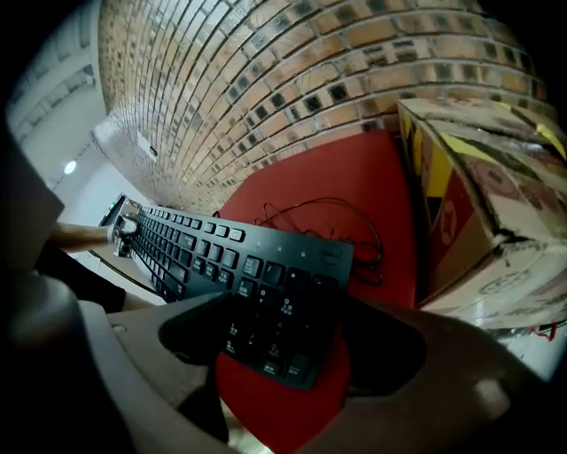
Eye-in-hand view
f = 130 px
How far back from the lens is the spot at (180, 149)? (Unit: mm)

About 708 millimeters from the camera.

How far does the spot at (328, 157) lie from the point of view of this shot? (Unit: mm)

I'd say 317 millimeters.

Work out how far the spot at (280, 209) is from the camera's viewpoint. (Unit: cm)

28.0 centimeters or so.

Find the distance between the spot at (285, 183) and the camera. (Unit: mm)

Maybe 351 millimeters.

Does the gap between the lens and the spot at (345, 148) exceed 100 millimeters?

Yes

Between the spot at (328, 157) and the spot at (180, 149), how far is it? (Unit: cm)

roughly 98.5 centimeters

